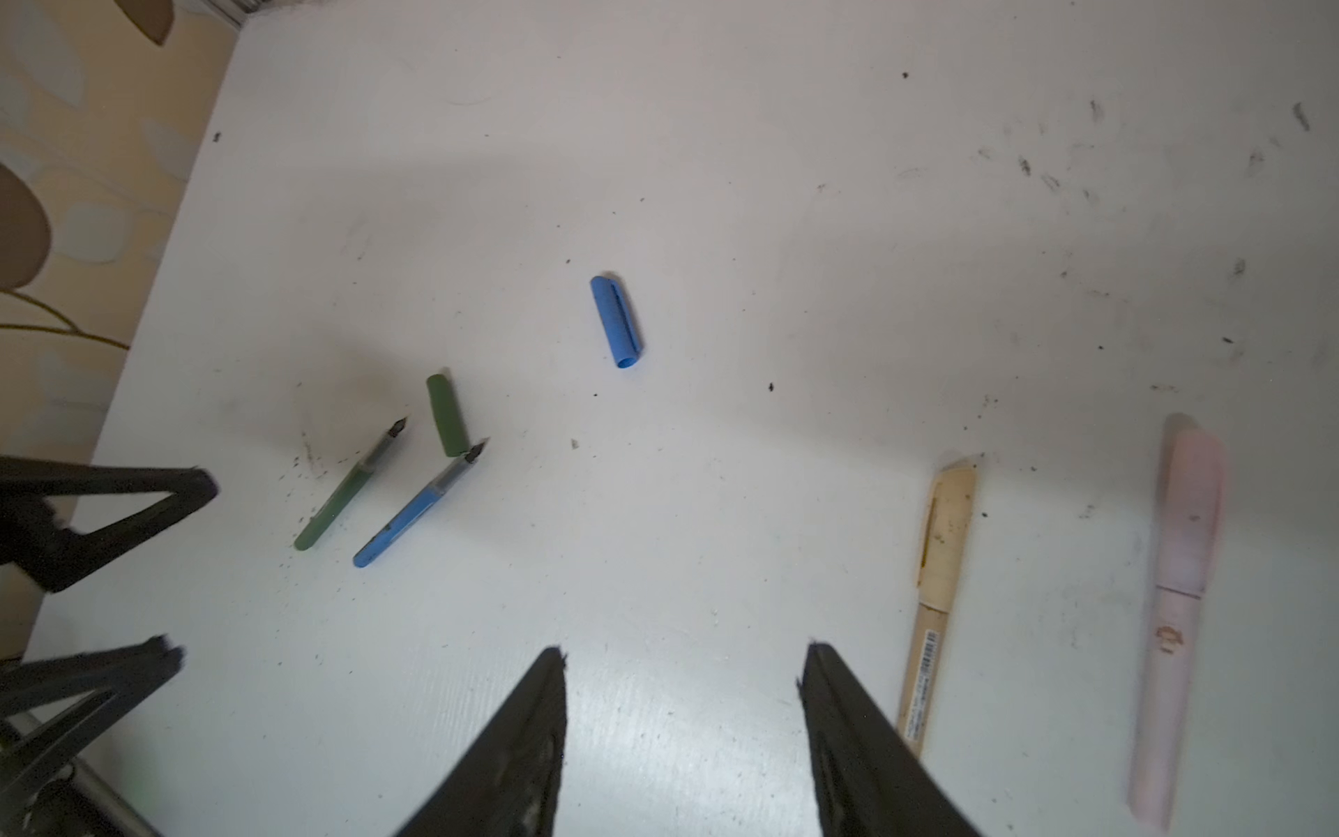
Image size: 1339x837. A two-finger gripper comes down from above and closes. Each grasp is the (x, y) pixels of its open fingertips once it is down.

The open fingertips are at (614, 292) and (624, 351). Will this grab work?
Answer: No

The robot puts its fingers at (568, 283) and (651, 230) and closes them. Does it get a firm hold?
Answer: No

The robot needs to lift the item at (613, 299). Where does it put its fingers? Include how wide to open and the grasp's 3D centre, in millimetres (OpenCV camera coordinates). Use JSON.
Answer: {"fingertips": [[593, 335], [646, 305]], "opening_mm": 38, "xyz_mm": [-41, -49, 288]}

